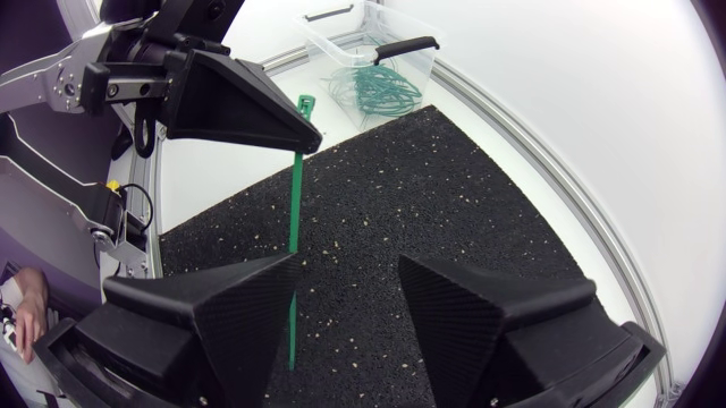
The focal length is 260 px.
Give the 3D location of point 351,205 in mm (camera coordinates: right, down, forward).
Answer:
(-2, 21, 375)

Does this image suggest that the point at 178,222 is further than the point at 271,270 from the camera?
Yes

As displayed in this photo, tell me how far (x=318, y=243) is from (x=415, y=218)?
0.140 metres

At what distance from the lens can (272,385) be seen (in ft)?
0.796

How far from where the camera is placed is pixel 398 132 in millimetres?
449

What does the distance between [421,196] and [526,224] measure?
17.7cm

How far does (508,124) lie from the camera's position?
41.9 centimetres

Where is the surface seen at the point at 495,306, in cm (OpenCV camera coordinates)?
(3.2, 2.6, 4.7)

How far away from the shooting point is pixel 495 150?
1.402 feet

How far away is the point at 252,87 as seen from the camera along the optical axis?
0.370 feet

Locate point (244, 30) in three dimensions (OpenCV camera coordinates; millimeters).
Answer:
(-274, -410, 521)

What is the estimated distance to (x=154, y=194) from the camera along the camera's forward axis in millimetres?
419

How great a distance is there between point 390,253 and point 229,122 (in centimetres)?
26.7

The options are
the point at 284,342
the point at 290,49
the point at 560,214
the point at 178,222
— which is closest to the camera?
the point at 284,342

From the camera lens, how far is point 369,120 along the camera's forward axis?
457mm

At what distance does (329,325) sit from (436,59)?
604mm

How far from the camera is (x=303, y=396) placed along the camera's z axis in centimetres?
23.5

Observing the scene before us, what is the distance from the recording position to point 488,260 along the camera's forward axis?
1.016 ft

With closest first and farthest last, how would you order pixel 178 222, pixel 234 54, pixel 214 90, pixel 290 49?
1. pixel 214 90
2. pixel 178 222
3. pixel 234 54
4. pixel 290 49

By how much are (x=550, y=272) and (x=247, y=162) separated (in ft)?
1.794

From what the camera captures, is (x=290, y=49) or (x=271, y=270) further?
(x=290, y=49)

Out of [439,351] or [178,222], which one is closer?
[439,351]

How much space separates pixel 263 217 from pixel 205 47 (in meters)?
0.290
